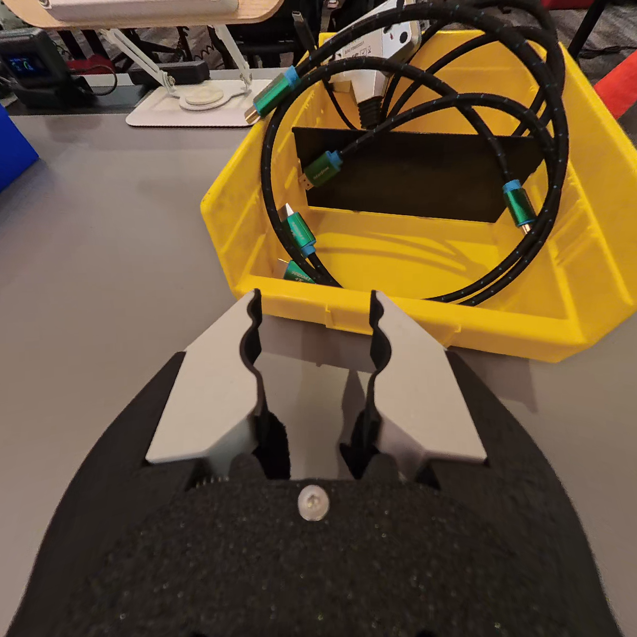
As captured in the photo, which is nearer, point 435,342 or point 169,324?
point 435,342

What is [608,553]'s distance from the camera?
134 millimetres

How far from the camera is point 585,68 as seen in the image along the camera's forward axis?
1.95 metres

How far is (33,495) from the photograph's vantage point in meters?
0.16

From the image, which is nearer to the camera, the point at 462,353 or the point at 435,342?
the point at 435,342

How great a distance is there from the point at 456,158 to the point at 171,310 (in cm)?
26.5

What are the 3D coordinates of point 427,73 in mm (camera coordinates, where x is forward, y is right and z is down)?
(174, 71, -159)

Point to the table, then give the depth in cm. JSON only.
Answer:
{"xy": [103, 241], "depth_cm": 28.1}

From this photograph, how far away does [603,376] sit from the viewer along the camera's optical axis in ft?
0.59

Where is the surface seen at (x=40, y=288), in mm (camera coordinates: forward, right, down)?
(251, -261, -29)

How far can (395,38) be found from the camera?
23.1 centimetres

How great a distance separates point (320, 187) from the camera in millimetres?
261

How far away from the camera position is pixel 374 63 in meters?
0.17

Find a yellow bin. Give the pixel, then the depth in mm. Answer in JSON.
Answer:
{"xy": [425, 265], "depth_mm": 237}

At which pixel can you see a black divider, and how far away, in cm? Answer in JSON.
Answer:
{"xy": [413, 172], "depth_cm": 23.0}

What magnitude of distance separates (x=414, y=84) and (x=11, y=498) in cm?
41.4

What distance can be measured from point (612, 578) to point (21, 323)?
1.411 ft

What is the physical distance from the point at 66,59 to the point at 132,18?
303.7cm

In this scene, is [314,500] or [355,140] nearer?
[314,500]

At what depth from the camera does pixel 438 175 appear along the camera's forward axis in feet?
0.75
